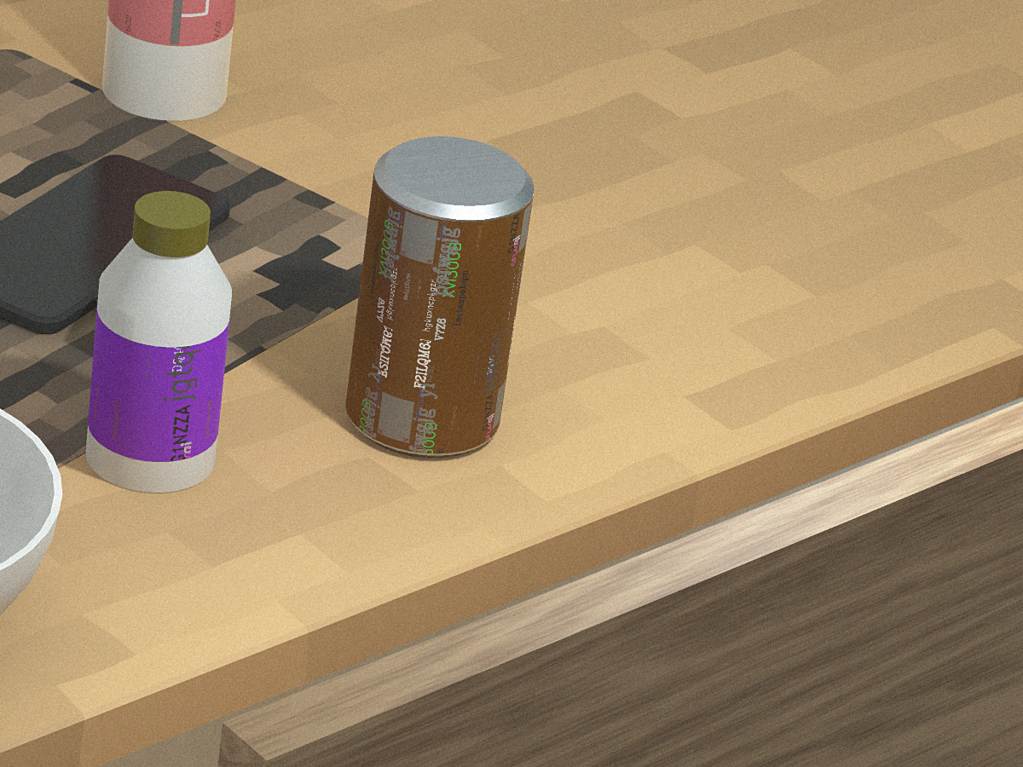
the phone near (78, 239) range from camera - 1.7 metres
